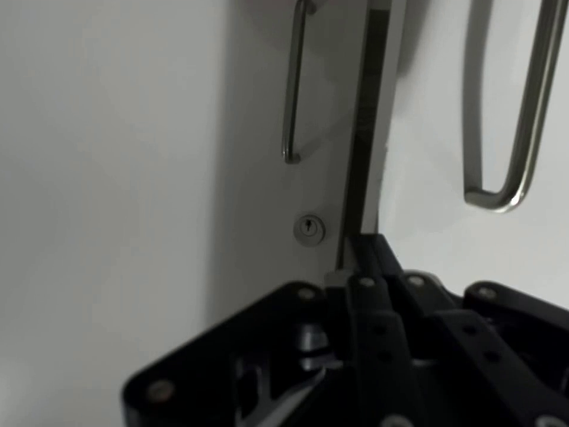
[request] Please estimate how far the pale panel at (93, 191) lies from the small round lock at (311, 231). In cm, please.
[reply] About 18.5 centimeters.
[request] I'm curious how wide the small round lock is. In cm, please.
[reply] About 2.4 centimeters.
[request] Say the depth of the small round lock. In cm, please.
[reply] About 32.4 centimeters.
[request] Which lies at a shorter distance from the camera: the metal bar handle or the pale panel?
[reply] The metal bar handle.
